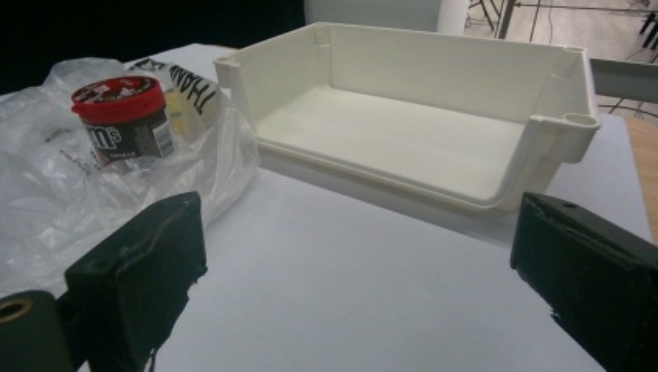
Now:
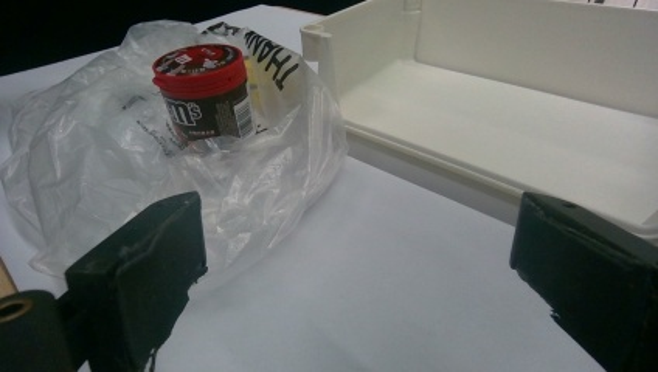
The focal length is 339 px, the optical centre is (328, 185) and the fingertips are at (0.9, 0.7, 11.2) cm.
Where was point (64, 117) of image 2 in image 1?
out of view
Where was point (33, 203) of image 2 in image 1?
out of view
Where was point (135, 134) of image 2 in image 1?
[58, 162]
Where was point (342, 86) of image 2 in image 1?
[257, 108]
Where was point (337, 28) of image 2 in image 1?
[248, 59]
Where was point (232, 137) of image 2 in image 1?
[152, 157]
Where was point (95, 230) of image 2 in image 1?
[10, 247]
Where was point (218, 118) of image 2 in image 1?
[137, 141]
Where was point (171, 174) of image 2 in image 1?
[88, 190]
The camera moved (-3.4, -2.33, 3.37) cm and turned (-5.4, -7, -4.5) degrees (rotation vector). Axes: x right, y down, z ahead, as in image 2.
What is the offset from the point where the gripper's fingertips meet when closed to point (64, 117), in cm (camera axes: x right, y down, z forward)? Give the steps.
Same point in image 1: out of view, so can't triangulate
Depth ≈ 22.2 cm
Right of the camera ≈ -17.5 cm
Down from the camera ≈ -4.5 cm
Offset = (right, down, depth) - fingertips = (-17.5, -4.5, 22.2) - (0.9, 0.7, 11.2) = (-18.4, -5.2, 11.0) cm
Between the fingers? no
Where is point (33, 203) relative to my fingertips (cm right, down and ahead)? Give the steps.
Same point in image 1: out of view, so can't triangulate
Depth ≈ 20.0 cm
Right of the camera ≈ -17.6 cm
Down from the camera ≈ 1.1 cm
Offset = (right, down, depth) - fingertips = (-17.6, 1.1, 20.0) - (0.9, 0.7, 11.2) = (-18.5, 0.4, 8.8) cm
Between the fingers? no
